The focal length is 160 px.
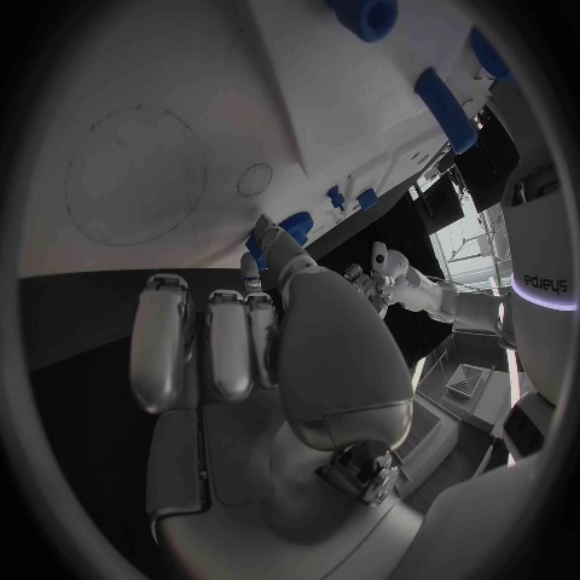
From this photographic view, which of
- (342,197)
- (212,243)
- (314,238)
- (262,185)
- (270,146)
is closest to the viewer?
(270,146)

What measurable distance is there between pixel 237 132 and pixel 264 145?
0.018 metres

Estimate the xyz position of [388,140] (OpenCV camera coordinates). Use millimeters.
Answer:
(97, -113, 111)

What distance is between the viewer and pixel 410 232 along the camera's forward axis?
46.26 inches

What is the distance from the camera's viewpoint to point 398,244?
3.960 feet

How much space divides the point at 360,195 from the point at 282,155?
0.150m

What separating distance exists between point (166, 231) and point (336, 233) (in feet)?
1.237

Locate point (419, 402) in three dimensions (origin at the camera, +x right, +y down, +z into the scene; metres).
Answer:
(1.998, 1.351, 1.706)

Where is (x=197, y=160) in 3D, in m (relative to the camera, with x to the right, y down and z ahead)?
(-0.038, -0.045, 0.056)

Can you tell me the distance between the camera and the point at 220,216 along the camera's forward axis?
100 mm

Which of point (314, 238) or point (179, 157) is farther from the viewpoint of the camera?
point (314, 238)

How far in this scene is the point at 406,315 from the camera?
46.60 inches

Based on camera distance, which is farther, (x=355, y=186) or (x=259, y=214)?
(x=355, y=186)

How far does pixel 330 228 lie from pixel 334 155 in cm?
22.6

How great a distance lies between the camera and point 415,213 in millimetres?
1140

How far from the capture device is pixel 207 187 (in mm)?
73

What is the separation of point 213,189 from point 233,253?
0.086 metres

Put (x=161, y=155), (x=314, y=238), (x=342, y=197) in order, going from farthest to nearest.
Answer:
(x=314, y=238) → (x=342, y=197) → (x=161, y=155)

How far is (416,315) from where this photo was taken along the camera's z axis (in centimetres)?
115.4

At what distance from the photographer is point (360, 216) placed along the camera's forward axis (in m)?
0.368

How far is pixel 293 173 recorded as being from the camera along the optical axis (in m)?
0.102
